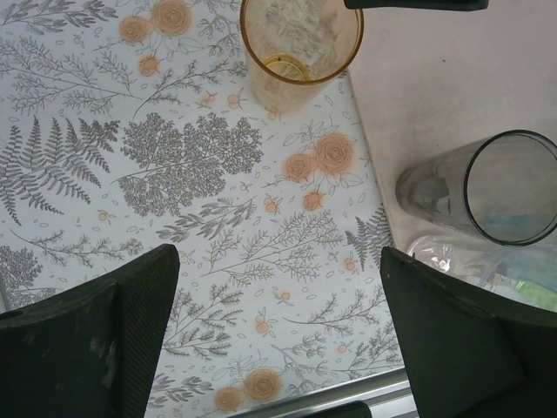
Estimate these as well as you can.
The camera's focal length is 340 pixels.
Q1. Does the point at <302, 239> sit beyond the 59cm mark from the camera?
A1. No

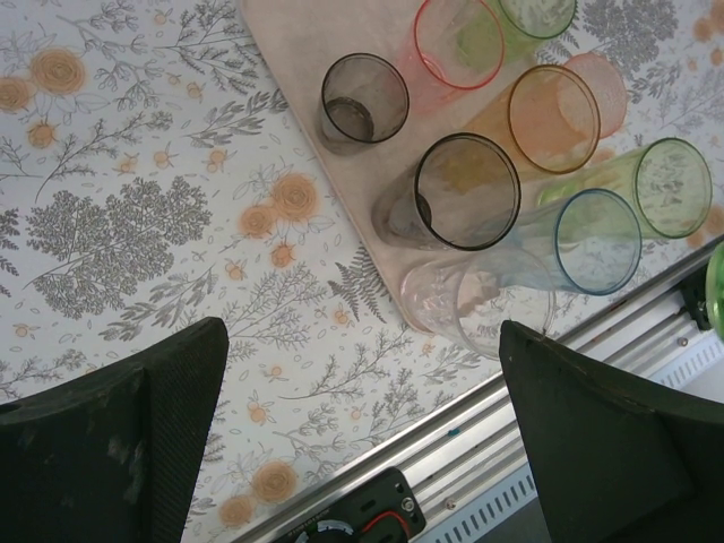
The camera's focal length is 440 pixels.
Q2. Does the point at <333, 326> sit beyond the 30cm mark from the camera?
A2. Yes

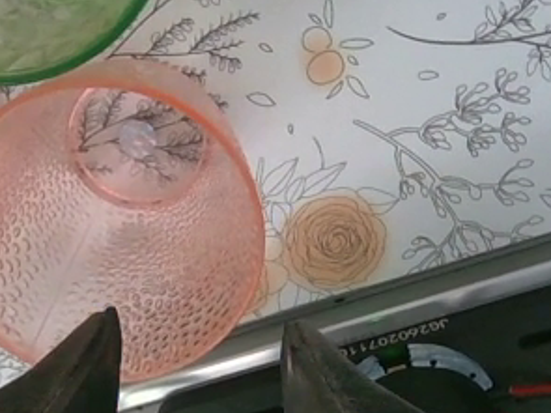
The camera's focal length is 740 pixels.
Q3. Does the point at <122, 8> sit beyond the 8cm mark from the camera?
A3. Yes

